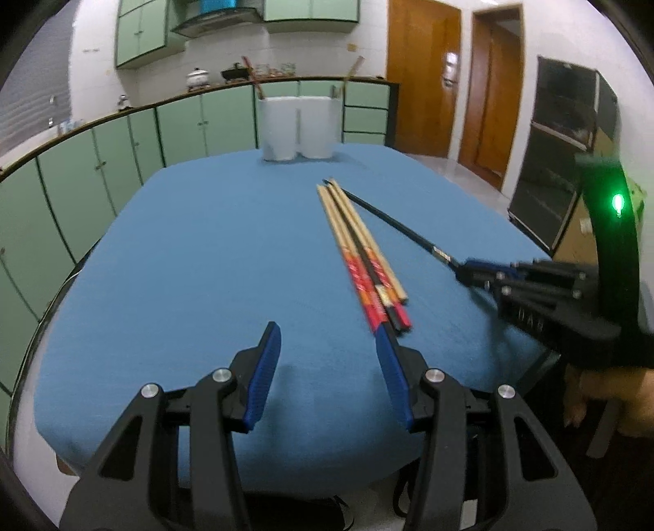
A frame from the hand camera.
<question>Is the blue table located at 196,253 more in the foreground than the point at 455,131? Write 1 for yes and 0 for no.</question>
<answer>1</answer>
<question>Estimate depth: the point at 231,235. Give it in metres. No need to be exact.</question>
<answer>roughly 0.24 metres</answer>
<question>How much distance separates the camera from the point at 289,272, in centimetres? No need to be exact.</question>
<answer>roughly 20 centimetres</answer>
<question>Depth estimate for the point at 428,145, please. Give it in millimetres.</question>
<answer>roughly 2553 millimetres</answer>
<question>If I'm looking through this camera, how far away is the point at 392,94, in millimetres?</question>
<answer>roughly 1711 millimetres</answer>
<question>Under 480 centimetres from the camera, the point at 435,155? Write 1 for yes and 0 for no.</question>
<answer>1</answer>
